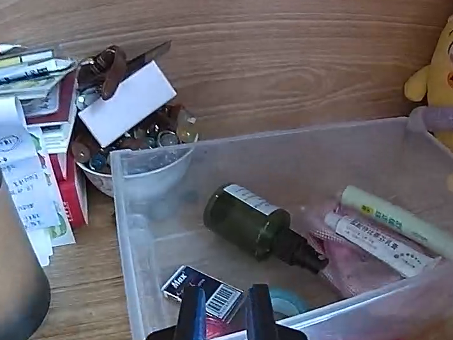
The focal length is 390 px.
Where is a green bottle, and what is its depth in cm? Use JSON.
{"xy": [237, 214], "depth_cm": 27.2}
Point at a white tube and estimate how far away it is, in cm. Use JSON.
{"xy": [382, 245], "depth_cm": 22.7}
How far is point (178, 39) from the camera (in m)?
0.341
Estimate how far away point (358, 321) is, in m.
0.188
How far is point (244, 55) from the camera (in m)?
0.369
